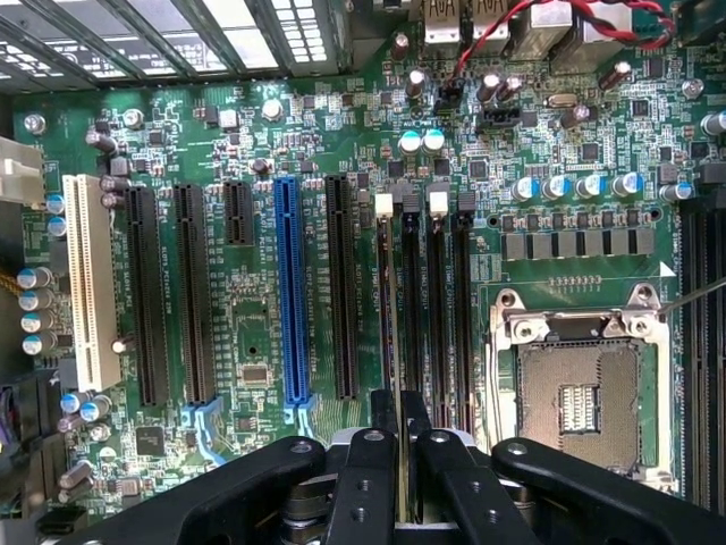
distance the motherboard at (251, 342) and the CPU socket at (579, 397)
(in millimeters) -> About 139 mm.
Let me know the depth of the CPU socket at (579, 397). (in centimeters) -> I'd estimate 18 cm.
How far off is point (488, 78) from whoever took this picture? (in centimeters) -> Looks like 17 cm.
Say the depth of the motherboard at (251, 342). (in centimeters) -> Around 19 cm.
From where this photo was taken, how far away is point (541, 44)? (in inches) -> Around 7 in.
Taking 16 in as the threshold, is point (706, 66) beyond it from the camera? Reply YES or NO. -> NO.
